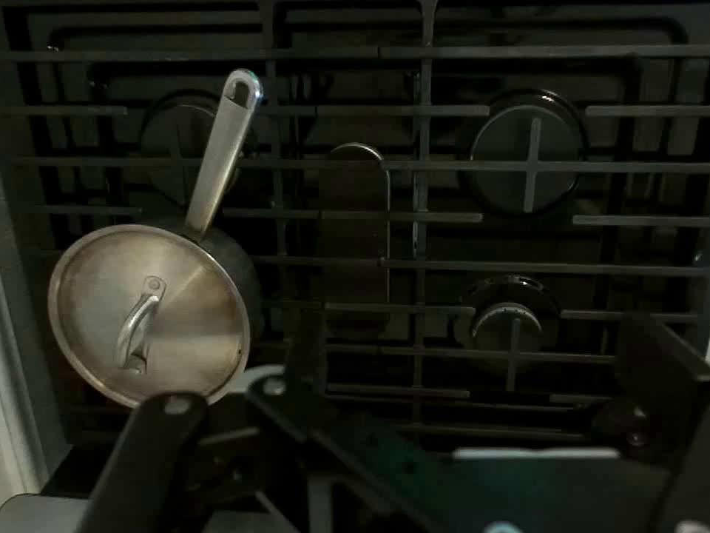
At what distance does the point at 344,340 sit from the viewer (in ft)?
1.98

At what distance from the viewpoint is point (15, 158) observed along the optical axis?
579 mm

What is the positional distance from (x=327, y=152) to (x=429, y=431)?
0.33 m

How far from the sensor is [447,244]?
0.56 meters

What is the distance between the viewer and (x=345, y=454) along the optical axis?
87mm

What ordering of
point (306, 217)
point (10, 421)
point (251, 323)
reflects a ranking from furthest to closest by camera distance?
point (10, 421) → point (306, 217) → point (251, 323)

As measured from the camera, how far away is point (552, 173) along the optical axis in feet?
1.70

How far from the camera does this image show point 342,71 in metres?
0.52

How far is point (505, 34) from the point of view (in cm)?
49.2

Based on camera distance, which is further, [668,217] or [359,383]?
[359,383]

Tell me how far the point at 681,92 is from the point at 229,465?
20.88 inches

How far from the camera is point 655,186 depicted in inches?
20.36

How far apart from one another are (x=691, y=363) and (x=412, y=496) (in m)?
0.09

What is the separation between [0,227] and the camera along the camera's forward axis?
25.76 inches

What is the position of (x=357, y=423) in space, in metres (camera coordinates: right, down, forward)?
(0.000, 0.028, 0.096)

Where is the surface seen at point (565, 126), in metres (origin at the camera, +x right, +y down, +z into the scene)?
(0.196, -0.131, 0.503)

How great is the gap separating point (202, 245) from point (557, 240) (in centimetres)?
34.7

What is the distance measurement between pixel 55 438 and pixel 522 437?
2.021 ft

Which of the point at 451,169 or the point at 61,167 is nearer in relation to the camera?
the point at 451,169

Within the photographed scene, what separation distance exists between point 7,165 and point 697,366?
65.1cm

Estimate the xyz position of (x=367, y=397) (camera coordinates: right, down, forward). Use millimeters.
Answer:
(15, 150, 620)

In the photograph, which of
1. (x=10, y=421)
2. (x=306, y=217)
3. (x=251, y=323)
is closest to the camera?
(x=251, y=323)
